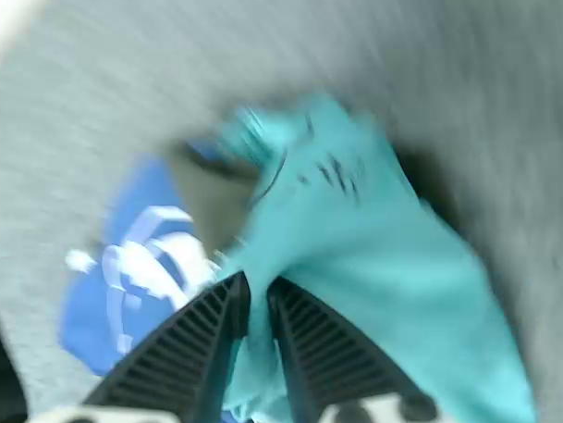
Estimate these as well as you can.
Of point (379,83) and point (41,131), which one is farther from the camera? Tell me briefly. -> From the camera's viewpoint, the farther of point (41,131) and point (379,83) is point (41,131).
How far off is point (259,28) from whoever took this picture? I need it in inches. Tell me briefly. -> In camera coordinates, point (259,28) has a depth of 10.7 in.
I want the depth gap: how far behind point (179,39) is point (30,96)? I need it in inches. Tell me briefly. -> Point (30,96) is more remote from the camera than point (179,39) by 2.6 in.
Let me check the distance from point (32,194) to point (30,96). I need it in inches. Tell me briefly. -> As the crow flies, point (32,194) to point (30,96) is 3.4 in.
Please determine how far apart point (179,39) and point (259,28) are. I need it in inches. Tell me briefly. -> Between point (179,39) and point (259,28), the distance is 2.5 in.
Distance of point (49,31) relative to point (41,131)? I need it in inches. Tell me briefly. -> distance from point (41,131) to point (49,31) is roughly 3.3 in
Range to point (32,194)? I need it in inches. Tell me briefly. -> The estimated depth of point (32,194) from the camera is 14.7 in.
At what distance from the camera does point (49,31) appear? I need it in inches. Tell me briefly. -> Point (49,31) sits 13.5 in from the camera.
